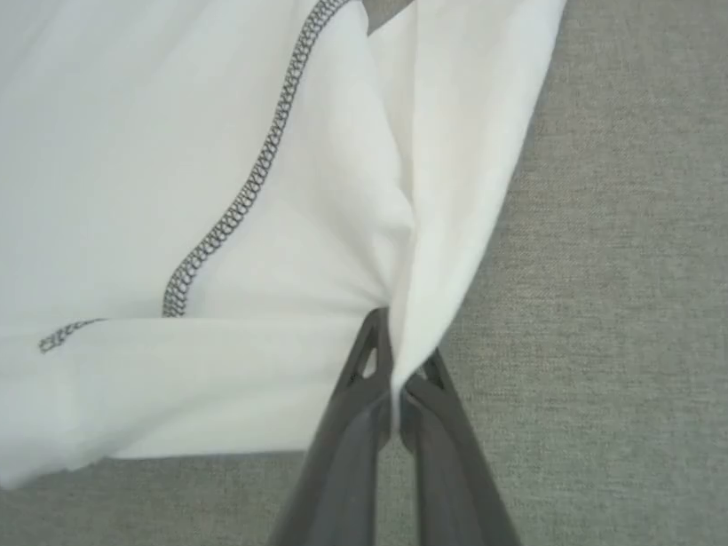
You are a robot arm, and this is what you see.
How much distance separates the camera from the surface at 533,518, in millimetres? around 140 mm
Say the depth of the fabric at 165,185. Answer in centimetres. around 18.3 cm
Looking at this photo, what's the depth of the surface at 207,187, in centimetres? around 17.9 cm
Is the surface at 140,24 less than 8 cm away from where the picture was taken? no
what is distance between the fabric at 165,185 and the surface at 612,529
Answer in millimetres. around 208 mm
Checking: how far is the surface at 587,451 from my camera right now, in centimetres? around 14.3 cm
